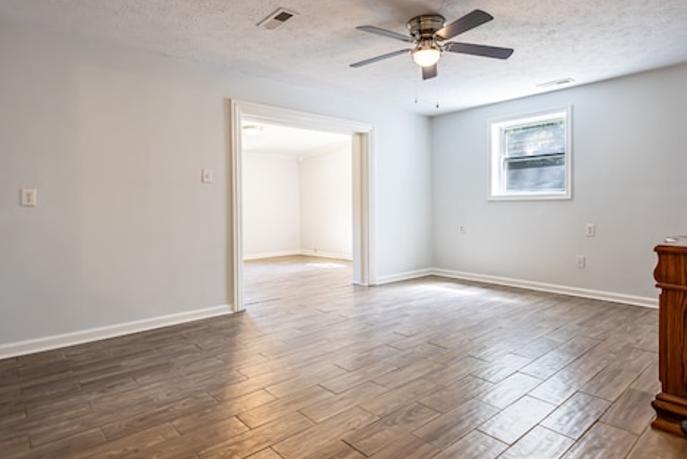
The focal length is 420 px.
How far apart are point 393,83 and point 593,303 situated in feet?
10.2

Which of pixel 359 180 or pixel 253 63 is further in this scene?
pixel 359 180

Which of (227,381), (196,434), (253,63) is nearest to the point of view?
(196,434)

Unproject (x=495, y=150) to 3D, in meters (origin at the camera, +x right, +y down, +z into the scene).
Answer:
(2.00, -1.04, 5.34)

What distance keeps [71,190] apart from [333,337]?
7.58ft

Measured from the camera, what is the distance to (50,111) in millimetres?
3202

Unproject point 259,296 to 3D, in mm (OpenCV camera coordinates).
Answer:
(-953, 763, 4951)

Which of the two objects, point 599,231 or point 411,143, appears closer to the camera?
point 599,231

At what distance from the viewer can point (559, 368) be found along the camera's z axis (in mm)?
2615

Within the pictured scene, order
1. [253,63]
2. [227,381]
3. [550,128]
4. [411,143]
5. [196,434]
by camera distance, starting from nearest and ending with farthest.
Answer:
[196,434]
[227,381]
[253,63]
[550,128]
[411,143]

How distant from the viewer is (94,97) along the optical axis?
11.1 feet

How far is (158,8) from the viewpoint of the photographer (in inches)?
108

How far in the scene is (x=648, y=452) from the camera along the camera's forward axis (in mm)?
1738

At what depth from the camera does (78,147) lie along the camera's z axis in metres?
3.32

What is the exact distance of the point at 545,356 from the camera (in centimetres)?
282

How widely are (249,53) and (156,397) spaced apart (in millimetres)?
2696

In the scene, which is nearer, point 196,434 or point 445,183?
point 196,434

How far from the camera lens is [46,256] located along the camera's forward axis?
3232mm

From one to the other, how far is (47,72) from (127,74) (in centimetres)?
54

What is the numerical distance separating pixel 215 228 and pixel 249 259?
4485 mm

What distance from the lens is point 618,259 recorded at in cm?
427

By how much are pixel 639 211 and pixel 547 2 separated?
2622 mm

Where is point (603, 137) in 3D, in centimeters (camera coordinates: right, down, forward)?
(280, -99, 430)
